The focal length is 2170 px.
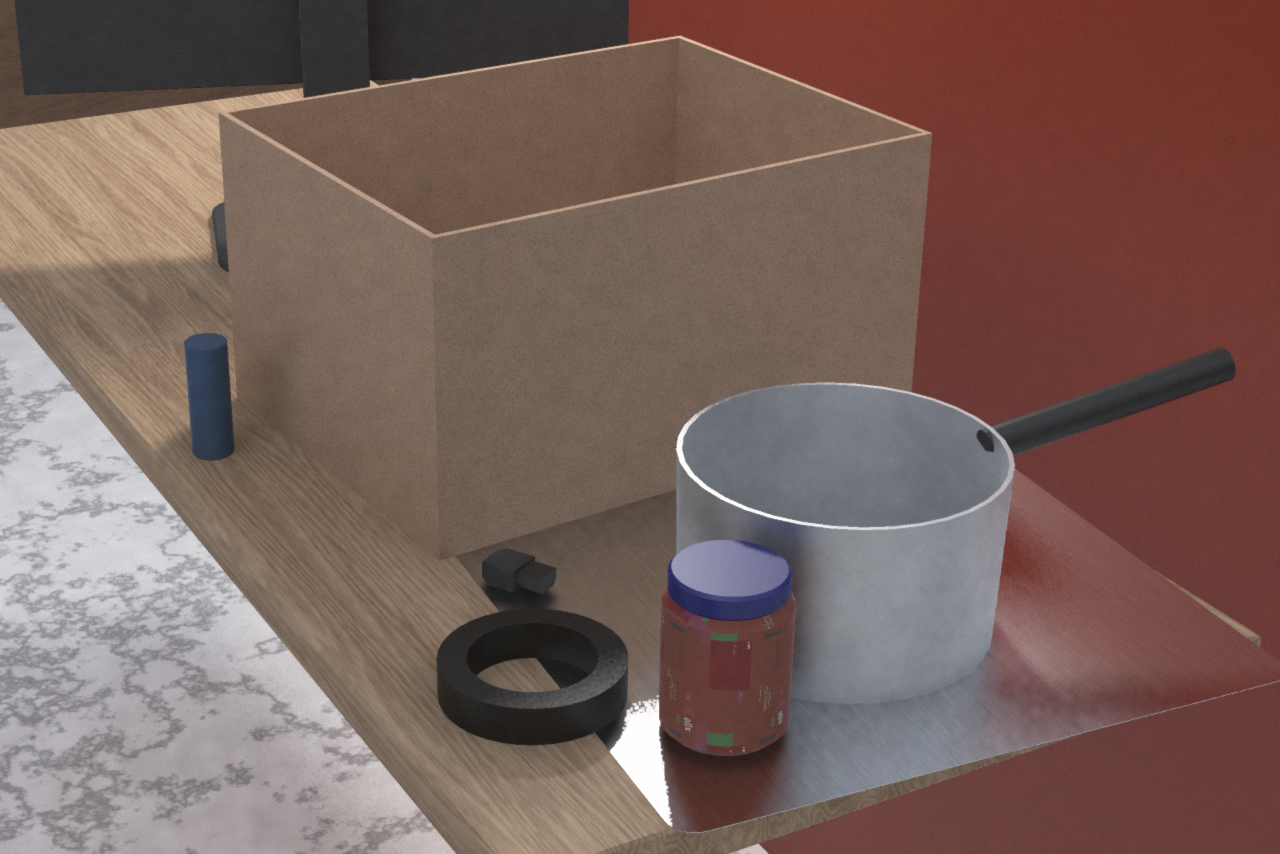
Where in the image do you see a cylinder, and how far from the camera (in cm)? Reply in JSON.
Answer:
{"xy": [209, 396], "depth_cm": 149.9}

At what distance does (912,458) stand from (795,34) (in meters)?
0.798

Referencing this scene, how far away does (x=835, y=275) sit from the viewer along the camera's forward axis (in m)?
1.507

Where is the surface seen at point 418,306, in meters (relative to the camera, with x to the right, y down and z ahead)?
(-0.137, -0.074, 1.337)

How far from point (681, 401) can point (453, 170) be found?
30.6cm

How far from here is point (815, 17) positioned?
2.037m

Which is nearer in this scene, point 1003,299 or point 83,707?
point 1003,299

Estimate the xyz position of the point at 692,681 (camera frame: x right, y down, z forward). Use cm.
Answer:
(2.9, 13.8, 117.8)

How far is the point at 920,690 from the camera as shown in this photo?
1258 millimetres

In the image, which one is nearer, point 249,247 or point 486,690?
point 486,690

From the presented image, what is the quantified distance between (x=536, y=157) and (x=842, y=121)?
253 mm

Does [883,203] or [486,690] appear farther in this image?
[883,203]

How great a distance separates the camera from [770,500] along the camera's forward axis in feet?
4.595

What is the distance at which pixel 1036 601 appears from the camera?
136.2cm

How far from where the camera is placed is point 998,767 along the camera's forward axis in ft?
6.631

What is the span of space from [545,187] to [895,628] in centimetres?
60.3

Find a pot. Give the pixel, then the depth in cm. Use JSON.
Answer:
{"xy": [884, 473], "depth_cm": 139.3}

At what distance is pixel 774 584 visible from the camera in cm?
116.7

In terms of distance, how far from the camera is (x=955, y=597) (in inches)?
48.87
